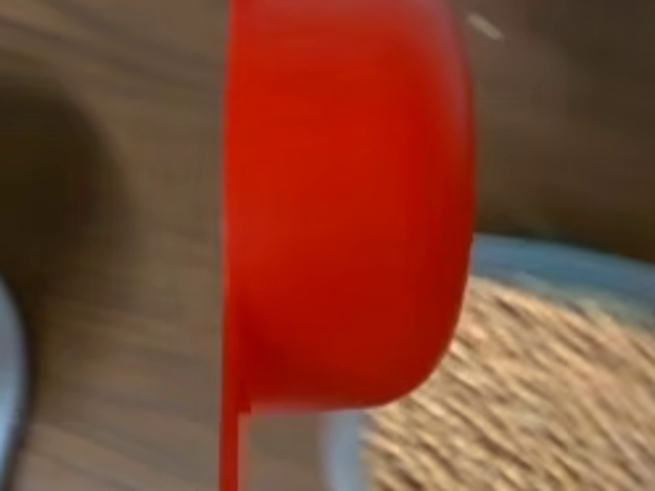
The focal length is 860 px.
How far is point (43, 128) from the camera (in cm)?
40.2
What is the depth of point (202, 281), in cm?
37.9
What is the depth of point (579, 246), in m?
0.358
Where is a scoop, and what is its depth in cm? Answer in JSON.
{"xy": [349, 162], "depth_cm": 9.1}
